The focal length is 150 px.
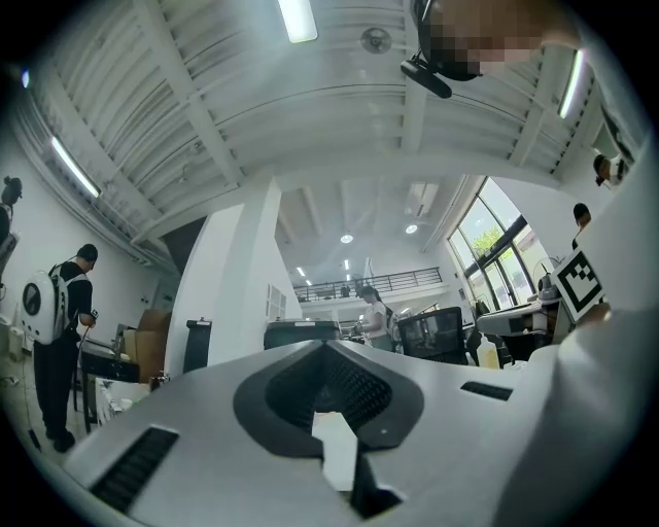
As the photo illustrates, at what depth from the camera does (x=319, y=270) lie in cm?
737.4

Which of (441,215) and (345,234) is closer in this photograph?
(441,215)

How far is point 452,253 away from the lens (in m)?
5.854

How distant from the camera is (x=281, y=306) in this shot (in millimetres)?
2831

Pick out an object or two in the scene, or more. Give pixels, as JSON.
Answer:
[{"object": "bottle", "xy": [487, 353]}]

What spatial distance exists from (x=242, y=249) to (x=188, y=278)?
35.74 inches

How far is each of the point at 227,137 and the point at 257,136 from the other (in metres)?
0.329

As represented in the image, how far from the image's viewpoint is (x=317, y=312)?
6.631m

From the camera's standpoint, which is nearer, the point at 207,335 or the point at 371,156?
the point at 207,335

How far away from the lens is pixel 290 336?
0.941m

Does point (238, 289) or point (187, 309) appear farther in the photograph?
point (187, 309)

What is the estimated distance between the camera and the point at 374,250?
297.78 inches

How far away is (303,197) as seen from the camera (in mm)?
5812

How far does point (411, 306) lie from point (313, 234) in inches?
236.78

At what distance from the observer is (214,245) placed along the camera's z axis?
162.2cm

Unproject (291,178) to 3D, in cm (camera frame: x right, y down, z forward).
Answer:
(-36.6, -86.2, 142.8)

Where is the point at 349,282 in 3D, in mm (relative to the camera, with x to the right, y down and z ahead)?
(1010, 883, 7323)

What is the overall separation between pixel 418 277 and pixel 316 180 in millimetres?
7059
